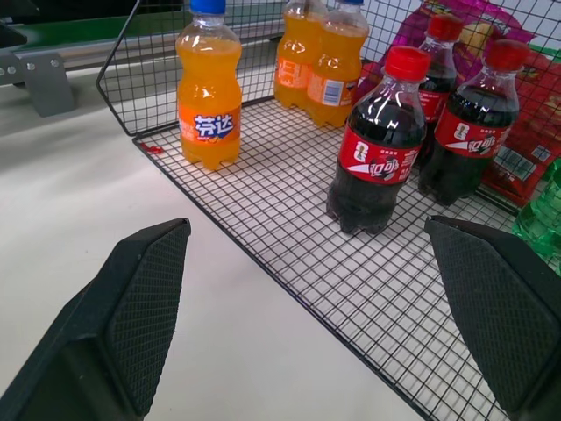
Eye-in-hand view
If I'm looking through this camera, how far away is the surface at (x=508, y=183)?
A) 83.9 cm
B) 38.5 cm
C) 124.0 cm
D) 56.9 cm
B) 38.5 cm
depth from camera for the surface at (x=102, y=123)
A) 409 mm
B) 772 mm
A) 409 mm
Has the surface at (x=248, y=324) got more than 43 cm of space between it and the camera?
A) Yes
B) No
B) No
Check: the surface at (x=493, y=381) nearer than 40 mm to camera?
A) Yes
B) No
B) No
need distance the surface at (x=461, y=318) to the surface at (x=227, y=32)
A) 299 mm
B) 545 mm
A) 299 mm
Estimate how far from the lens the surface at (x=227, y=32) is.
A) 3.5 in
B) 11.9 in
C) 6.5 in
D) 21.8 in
B) 11.9 in
